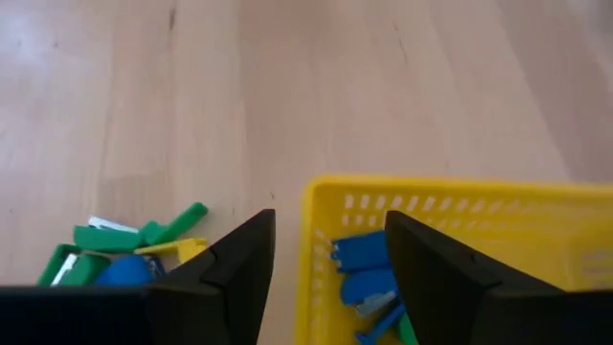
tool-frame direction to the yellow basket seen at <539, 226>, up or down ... down
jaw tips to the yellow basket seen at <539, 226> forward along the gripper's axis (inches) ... 1.6
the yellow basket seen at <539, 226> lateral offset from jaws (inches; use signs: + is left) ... -4.2
